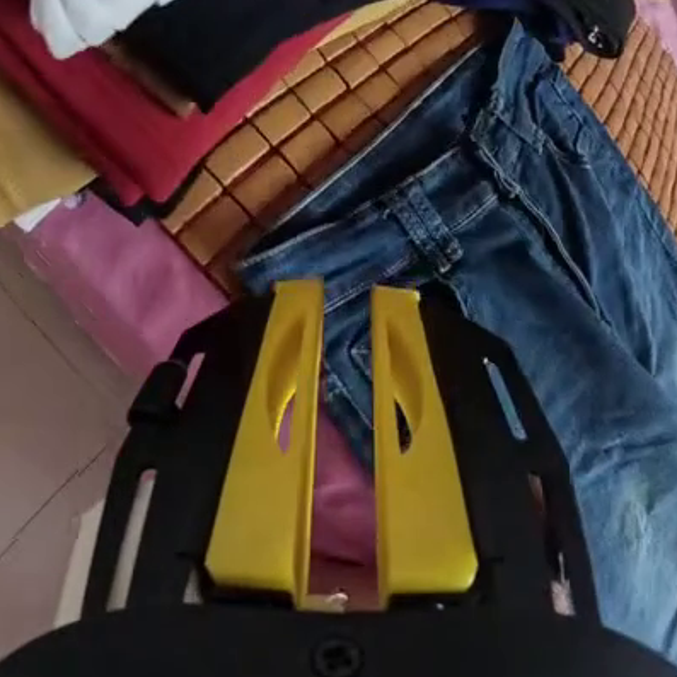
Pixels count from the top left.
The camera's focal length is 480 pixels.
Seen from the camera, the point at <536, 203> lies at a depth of 13.4 inches.
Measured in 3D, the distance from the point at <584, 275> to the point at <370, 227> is 7.4 inches.
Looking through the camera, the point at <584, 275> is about 13.7 inches away.
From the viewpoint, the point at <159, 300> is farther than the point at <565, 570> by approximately 7.6 inches.
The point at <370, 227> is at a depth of 11.1 inches.
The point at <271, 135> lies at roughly 10.7 inches from the camera.
